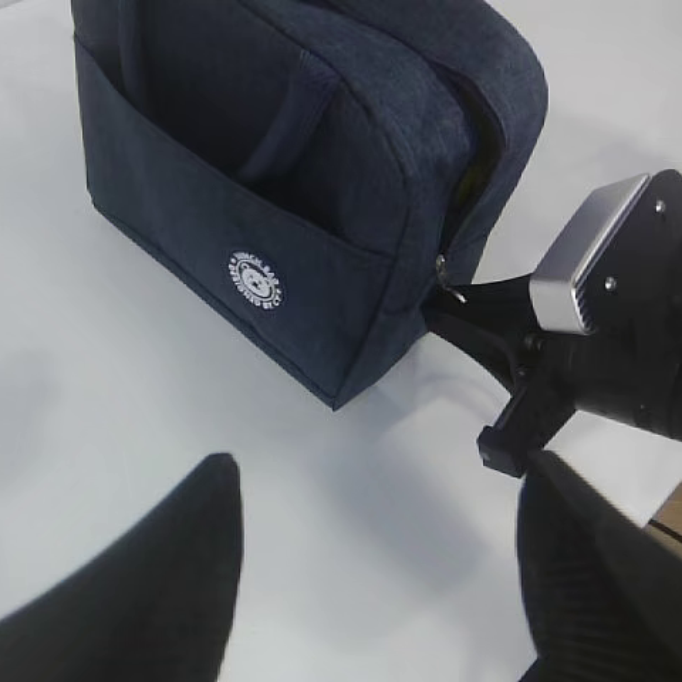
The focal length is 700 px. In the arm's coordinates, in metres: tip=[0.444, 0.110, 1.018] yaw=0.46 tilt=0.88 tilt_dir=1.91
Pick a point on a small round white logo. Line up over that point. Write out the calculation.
Small round white logo: pixel (256, 280)
Where the gripper would land: (293, 637)
Offset right in the picture ~ -0.034 m
Offset up in the picture ~ 0.159 m
Picture right, in the arm's axes = (cos(yaw), sin(yaw)) = (cos(0.46), sin(0.46)) = (0.896, 0.444)
Picture up, in the arm's axes = (-sin(yaw), cos(yaw)) = (-0.444, 0.896)
Move = offset right * picture right + offset up * picture up = -0.034 * (0.896, 0.444) + 0.159 * (-0.444, 0.896) = (-0.101, 0.127) m
New position = tip + move = (0.444, 0.110) + (-0.101, 0.127) = (0.343, 0.237) m
Distance to move = sqrt((-0.101)**2 + 0.127**2) = 0.162 m
Lined up already (within 0.02 m)? 0.162 >= 0.02, so no
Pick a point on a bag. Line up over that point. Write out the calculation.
Bag: pixel (316, 157)
Where the gripper would land: (293, 637)
Offset right in the picture ~ -0.011 m (measured in the arm's xy plane; from this camera angle, the point appears right of the landing spot)
Offset up in the picture ~ 0.165 m
Picture right, in the arm's axes = (cos(yaw), sin(yaw)) = (cos(0.46), sin(0.46)) = (0.896, 0.444)
Picture up, in the arm's axes = (-sin(yaw), cos(yaw)) = (-0.444, 0.896)
Move = offset right * picture right + offset up * picture up = -0.011 * (0.896, 0.444) + 0.165 * (-0.444, 0.896) = (-0.083, 0.143) m
New position = tip + move = (0.444, 0.110) + (-0.083, 0.143) = (0.361, 0.253) m
Distance to move = sqrt((-0.083)**2 + 0.143**2) = 0.165 m
Lined up already (within 0.02 m)? 0.165 >= 0.02, so no
